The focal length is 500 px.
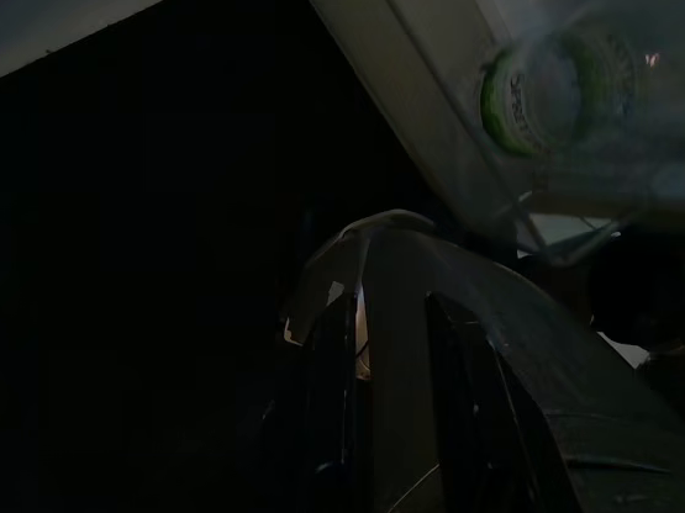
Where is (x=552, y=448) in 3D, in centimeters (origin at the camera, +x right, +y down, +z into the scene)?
(3.1, 2.8, 7.1)

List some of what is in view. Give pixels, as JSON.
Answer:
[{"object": "green-labelled bottle", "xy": [551, 85]}]

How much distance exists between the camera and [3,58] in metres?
0.508

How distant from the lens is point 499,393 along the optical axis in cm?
7.8

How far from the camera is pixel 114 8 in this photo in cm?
52.4

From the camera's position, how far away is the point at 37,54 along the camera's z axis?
0.513 metres

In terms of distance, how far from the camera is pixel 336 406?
0.078 m

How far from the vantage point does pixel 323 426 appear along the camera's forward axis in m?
0.075

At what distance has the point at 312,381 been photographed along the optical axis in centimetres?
8.2

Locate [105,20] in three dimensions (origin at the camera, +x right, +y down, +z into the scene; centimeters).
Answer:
(-25.1, -25.1, 52.3)

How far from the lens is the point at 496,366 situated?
0.275 ft
